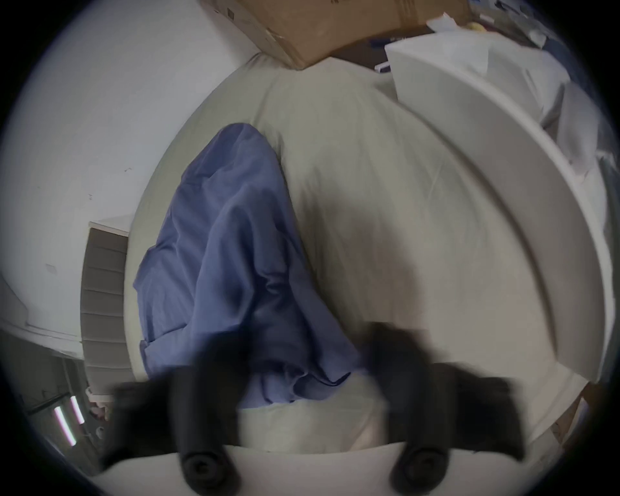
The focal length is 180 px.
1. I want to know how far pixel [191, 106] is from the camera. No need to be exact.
It's roughly 0.57 m from the lens.
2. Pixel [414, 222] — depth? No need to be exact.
The depth is 0.11 m.
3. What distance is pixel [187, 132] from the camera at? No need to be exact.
It's 0.48 m away.
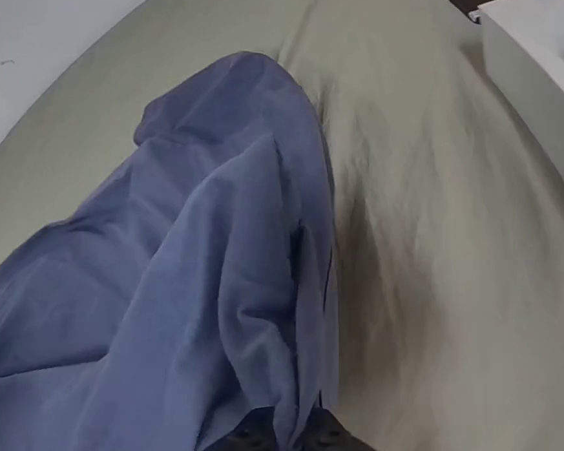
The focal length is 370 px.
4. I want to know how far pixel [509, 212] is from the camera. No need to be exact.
It's roughly 0.20 m from the lens.
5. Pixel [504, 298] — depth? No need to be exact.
The depth is 0.18 m.
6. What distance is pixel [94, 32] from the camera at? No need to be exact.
It's 0.90 m away.
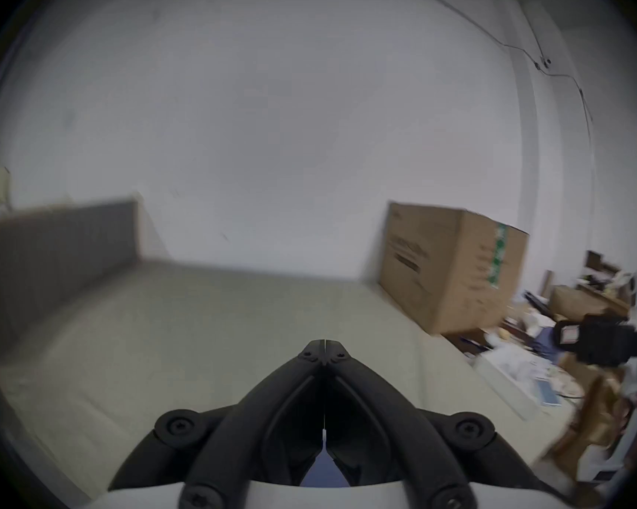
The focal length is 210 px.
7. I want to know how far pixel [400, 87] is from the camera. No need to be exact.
It's roughly 1.00 m from the lens.
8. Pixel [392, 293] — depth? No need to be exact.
The depth is 1.08 m.
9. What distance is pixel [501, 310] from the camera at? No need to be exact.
It's 0.76 m away.
